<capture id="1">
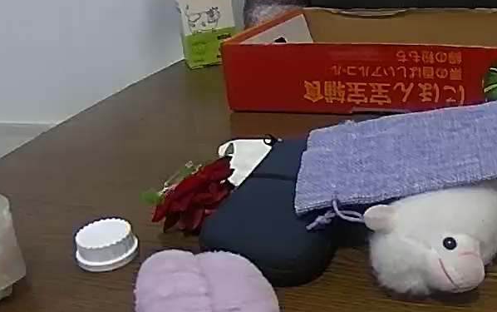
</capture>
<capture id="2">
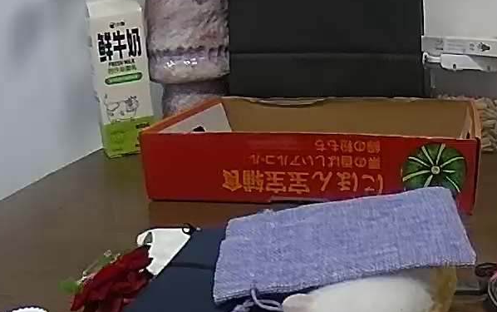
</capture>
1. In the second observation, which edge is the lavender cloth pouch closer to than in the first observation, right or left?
left
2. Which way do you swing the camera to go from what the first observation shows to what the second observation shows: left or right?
right
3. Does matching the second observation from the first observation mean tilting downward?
no
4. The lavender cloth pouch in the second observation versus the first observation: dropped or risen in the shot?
dropped
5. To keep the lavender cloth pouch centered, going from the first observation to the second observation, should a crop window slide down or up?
down
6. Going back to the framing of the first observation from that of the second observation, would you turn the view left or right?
left
